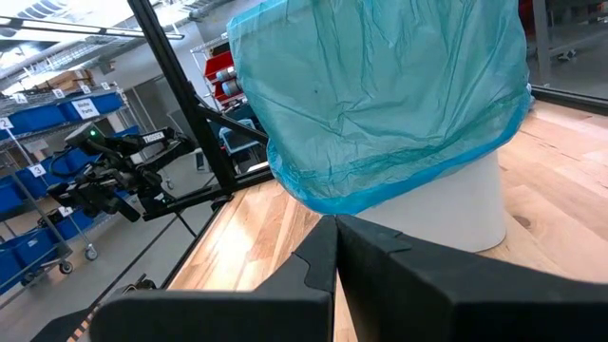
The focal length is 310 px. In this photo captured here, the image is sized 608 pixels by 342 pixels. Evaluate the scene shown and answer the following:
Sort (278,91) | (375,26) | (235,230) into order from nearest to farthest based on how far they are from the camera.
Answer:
(375,26)
(278,91)
(235,230)

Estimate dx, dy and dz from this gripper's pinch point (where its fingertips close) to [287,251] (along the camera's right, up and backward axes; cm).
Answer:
(-3.8, -9.9, -35.1)

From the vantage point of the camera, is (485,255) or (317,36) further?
(485,255)

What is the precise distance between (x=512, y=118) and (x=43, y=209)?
418.3cm

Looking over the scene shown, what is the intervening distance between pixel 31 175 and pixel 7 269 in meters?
0.912

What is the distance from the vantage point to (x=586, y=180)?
14.12 inches

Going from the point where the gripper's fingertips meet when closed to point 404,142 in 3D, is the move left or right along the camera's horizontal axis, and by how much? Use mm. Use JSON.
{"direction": "right", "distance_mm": 71}

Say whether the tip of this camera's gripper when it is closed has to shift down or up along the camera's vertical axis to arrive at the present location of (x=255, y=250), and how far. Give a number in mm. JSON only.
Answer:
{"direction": "down", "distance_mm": 107}

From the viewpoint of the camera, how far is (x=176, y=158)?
3.174ft

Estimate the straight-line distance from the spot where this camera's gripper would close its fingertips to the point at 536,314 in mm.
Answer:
77

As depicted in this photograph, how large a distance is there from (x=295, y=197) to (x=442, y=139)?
13.7 centimetres

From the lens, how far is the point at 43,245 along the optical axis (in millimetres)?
3147

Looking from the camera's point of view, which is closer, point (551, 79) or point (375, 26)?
point (375, 26)

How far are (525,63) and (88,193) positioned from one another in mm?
883

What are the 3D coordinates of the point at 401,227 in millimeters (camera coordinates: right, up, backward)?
(96, -55, -307)

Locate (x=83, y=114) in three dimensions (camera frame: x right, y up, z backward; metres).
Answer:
(-2.620, 0.684, -3.592)

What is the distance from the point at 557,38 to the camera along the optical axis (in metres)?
3.079

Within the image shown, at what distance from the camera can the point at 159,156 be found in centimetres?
89.3

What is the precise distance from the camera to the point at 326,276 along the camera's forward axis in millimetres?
65

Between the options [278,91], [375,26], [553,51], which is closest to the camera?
[375,26]

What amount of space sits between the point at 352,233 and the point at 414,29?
20.6 cm

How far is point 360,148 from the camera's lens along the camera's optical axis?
0.855 ft

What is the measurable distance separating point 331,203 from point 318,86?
0.101m

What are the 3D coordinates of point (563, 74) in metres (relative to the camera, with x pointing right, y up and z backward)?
(2.485, 0.944, -2.937)

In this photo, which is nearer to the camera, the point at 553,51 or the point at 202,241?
the point at 202,241

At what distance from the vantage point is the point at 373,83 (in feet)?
0.811

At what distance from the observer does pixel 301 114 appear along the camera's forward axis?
26.7 cm
